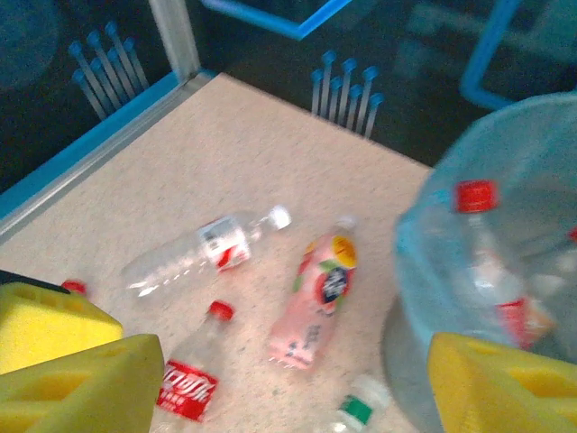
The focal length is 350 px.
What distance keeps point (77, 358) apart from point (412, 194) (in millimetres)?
546

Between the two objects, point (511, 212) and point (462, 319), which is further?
point (511, 212)

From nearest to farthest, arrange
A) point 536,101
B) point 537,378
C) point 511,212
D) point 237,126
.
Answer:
point 537,378 → point 536,101 → point 511,212 → point 237,126

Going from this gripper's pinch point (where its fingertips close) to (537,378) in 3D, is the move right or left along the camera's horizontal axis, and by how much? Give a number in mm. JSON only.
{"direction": "right", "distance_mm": 49}

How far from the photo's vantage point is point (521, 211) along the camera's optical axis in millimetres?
333

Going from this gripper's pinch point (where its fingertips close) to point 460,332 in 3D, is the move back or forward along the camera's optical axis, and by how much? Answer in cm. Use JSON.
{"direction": "forward", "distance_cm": 8.2}

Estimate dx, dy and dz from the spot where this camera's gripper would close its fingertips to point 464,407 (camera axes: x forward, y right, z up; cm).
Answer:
(-1.7, 3.7, -0.6)

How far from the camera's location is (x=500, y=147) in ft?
0.863

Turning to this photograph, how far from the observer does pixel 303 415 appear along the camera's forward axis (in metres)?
0.396

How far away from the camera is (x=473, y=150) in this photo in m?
0.238

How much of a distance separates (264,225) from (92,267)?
255mm

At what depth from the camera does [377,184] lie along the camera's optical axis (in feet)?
1.878

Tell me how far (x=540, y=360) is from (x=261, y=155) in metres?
0.565

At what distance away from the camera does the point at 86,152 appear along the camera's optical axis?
670 mm

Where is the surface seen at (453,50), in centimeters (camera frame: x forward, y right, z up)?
(43.9, 20.5, 21.2)

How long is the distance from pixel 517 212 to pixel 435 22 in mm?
255

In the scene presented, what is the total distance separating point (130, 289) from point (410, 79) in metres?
0.469

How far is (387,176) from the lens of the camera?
580mm

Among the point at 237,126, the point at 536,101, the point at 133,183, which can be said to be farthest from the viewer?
the point at 237,126

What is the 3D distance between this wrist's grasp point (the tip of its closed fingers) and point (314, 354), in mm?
311

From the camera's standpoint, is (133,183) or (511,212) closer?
(511,212)

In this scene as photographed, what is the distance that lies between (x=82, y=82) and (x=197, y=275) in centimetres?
42.8

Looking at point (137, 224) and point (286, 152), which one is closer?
point (137, 224)

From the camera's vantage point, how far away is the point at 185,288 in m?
0.482

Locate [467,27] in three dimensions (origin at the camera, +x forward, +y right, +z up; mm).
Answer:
(411, 209, 227)

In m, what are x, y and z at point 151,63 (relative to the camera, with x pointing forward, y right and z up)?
(0.709, -0.281, 0.317)

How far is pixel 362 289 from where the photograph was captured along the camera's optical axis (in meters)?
0.477
